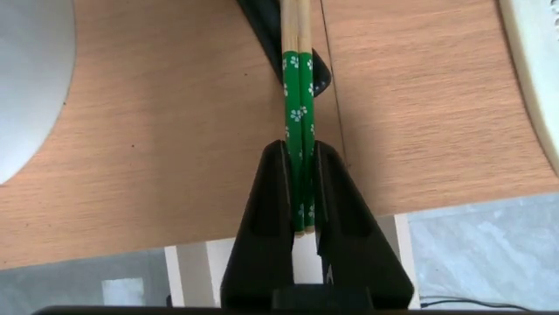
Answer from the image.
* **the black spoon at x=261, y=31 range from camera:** 5.8 in
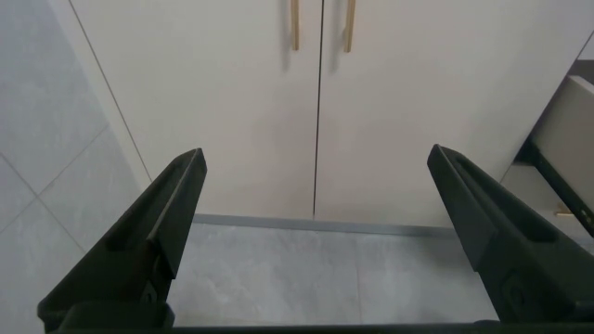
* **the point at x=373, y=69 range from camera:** 19.8 in
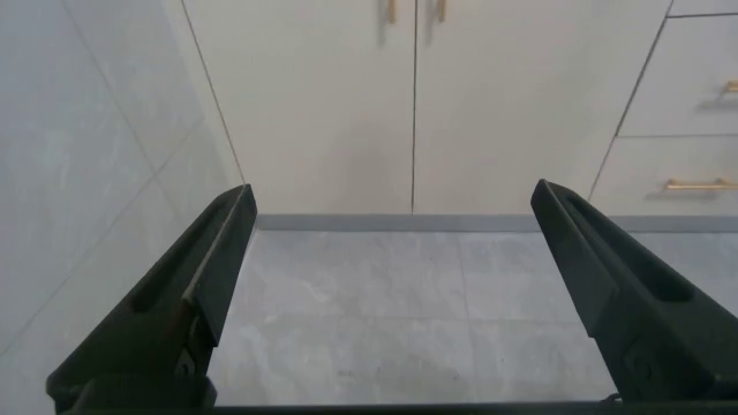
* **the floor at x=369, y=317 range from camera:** 33.7 in
